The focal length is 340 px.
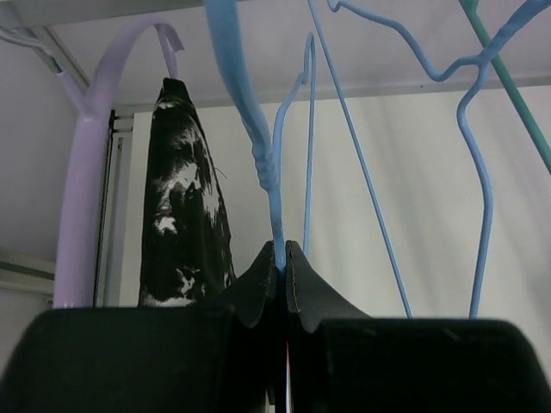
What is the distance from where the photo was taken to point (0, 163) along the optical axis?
39.7 cm

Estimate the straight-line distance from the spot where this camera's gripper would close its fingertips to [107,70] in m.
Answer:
0.115

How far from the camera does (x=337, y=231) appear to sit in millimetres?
544

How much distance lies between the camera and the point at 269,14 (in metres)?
0.493

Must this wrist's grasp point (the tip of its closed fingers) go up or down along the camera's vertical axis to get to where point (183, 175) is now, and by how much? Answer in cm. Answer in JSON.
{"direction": "up", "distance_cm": 4.3}

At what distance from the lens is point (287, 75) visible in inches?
24.07

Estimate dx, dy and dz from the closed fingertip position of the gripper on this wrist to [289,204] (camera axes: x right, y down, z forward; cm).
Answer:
(1.5, -2.4, 41.2)

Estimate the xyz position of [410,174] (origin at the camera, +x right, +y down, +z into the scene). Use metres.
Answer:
(0.226, -0.057, 0.583)

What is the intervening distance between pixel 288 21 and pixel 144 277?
17.82 inches

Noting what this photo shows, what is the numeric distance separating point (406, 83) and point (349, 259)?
377mm

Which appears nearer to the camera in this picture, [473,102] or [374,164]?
[374,164]

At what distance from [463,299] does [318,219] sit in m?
0.249

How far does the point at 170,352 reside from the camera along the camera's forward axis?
31 millimetres

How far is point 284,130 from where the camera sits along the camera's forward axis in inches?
24.25

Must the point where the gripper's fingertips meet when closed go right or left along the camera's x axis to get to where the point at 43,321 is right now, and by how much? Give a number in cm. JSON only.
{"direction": "left", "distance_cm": 2.5}

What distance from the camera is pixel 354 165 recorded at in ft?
1.931

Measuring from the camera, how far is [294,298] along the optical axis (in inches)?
3.31

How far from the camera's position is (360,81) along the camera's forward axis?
0.643 m

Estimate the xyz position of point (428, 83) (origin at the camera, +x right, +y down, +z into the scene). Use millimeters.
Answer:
(294, -246, 661)

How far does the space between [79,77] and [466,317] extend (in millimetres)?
739

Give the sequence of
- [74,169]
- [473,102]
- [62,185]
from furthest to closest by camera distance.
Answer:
[473,102] > [62,185] > [74,169]

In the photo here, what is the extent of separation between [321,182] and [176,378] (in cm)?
55.5

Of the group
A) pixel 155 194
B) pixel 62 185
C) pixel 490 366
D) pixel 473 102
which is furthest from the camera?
pixel 473 102

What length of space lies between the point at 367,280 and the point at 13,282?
455mm

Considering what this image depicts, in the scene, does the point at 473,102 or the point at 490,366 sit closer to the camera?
the point at 490,366

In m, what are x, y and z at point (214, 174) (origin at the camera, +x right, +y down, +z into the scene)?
(-0.068, -0.034, 0.353)
